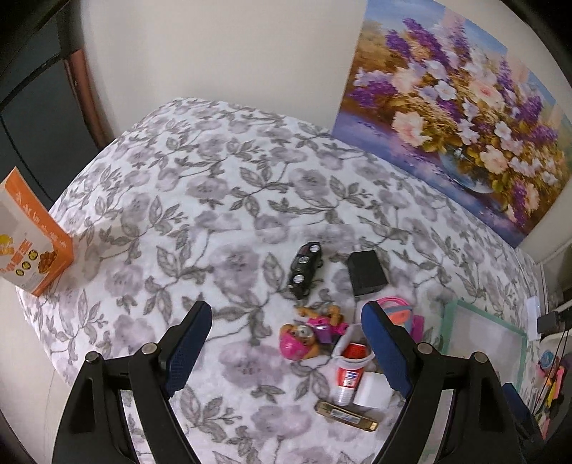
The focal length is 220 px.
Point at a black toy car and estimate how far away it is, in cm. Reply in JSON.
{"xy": [305, 269], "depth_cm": 25.0}
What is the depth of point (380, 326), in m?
0.090
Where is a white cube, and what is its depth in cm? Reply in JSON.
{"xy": [371, 389], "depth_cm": 19.1}
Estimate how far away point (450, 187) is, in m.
0.374
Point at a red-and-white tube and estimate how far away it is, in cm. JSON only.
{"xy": [348, 375], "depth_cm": 20.5}
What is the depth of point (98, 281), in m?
0.237
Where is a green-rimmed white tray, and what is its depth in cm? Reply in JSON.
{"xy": [447, 321], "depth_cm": 24.2}
